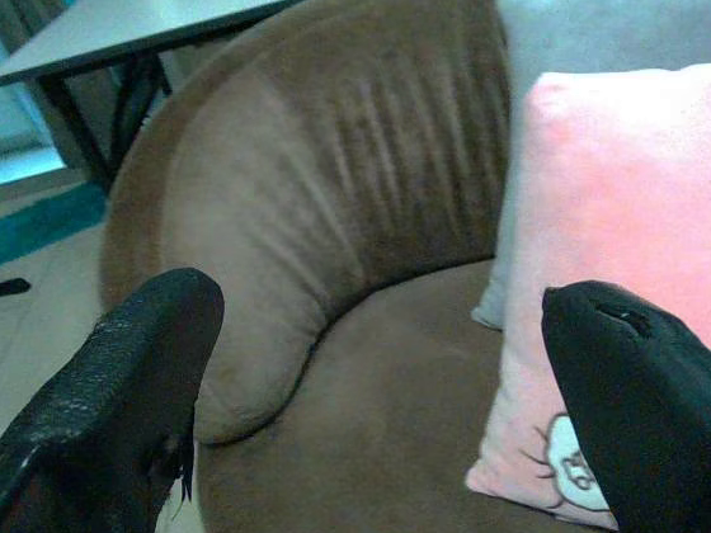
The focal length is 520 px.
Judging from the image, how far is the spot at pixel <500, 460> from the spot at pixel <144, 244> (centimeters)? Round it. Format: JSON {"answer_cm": 39}
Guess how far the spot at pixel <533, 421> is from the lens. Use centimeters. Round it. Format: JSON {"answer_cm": 43}
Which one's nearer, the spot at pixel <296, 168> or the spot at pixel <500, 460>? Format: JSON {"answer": "spot at pixel <500, 460>"}
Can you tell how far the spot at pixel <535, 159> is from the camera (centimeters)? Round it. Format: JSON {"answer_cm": 44}
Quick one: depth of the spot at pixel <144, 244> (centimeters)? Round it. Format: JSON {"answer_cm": 50}
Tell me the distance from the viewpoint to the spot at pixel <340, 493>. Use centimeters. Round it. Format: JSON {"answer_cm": 53}
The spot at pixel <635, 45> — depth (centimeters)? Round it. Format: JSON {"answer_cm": 48}
